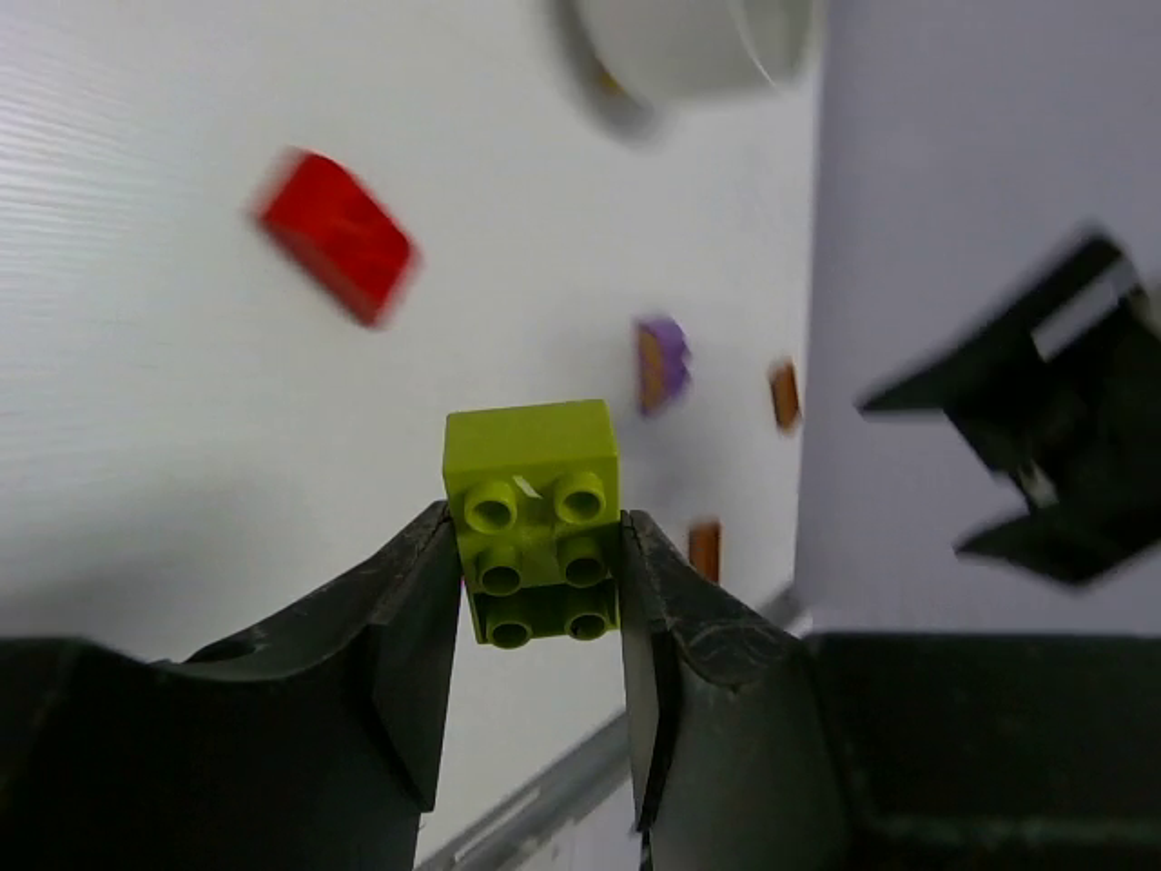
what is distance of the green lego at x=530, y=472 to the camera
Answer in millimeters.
About 128 mm from the camera.
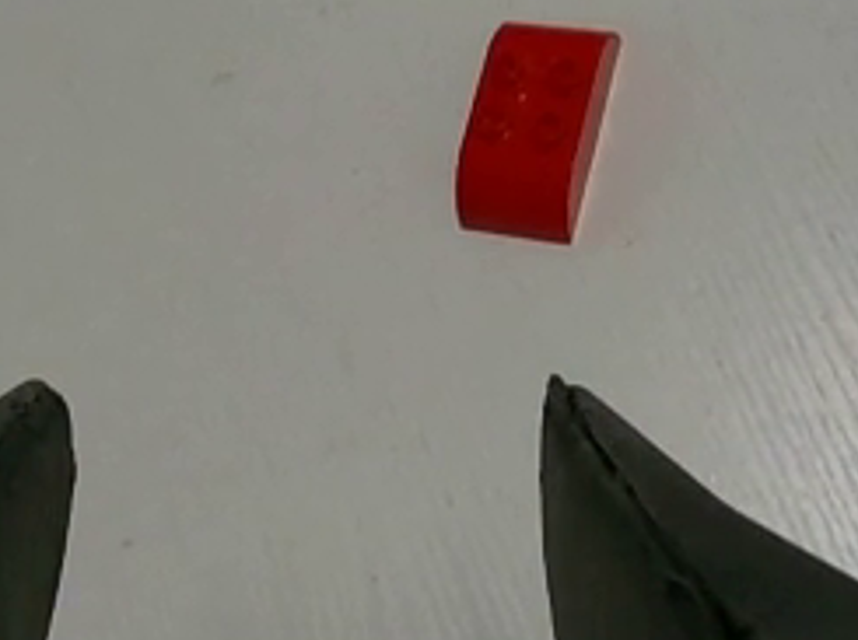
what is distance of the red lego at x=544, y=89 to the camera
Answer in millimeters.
About 369 mm from the camera.
